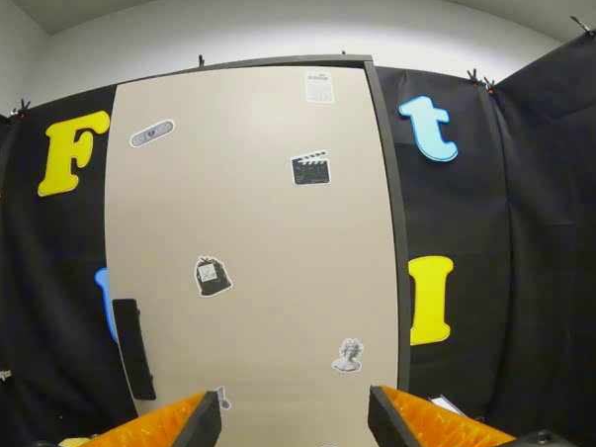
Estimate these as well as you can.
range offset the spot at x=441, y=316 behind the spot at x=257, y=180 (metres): 0.548
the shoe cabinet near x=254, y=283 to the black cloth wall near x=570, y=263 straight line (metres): 0.947
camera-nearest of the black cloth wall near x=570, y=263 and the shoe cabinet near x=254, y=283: shoe cabinet
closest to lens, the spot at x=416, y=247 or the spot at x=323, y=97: spot at x=323, y=97
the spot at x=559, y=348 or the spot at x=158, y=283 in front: spot at x=158, y=283
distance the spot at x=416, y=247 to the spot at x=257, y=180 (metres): 0.693
